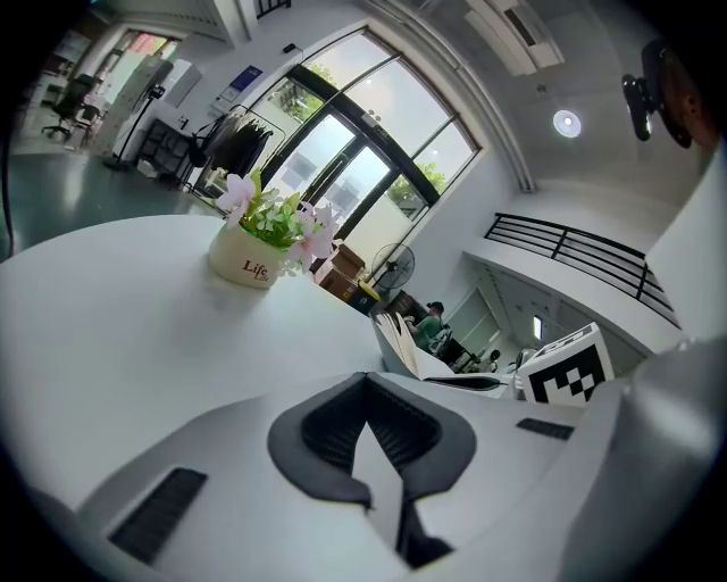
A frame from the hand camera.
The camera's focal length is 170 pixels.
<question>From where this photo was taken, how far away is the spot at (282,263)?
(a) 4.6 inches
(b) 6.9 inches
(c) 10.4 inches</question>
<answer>(c) 10.4 inches</answer>
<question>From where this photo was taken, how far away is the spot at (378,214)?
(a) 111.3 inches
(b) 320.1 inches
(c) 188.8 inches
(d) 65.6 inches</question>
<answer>(a) 111.3 inches</answer>
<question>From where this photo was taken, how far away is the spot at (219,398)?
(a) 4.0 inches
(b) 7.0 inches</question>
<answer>(a) 4.0 inches</answer>
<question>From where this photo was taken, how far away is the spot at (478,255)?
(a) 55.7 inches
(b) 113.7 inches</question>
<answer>(b) 113.7 inches</answer>
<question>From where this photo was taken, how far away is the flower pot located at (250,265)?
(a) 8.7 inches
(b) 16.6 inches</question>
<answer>(a) 8.7 inches</answer>
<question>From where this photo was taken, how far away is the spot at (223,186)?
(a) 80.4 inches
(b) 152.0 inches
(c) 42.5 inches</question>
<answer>(a) 80.4 inches</answer>
